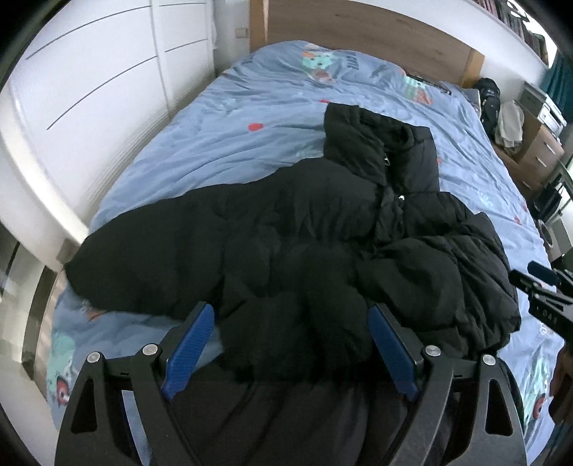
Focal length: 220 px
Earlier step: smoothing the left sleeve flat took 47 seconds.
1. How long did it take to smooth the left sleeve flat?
47 seconds
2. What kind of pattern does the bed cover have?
Colourful cartoon-like prints on light blue
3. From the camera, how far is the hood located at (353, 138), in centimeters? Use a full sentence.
The depth at the hood located at (353, 138) is 36.1 cm.
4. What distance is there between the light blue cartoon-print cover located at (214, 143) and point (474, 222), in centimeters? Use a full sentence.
The light blue cartoon-print cover located at (214, 143) and point (474, 222) sit about 56.1 cm from each other.
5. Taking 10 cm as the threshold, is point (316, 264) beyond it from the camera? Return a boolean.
true
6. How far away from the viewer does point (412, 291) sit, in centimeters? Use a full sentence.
The estimated depth of point (412, 291) from the camera is 19.6 cm.
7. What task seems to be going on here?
A black garment is being spread out or folded on a bed.
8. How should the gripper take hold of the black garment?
Pinch the fabric edge, avoiding the zipper
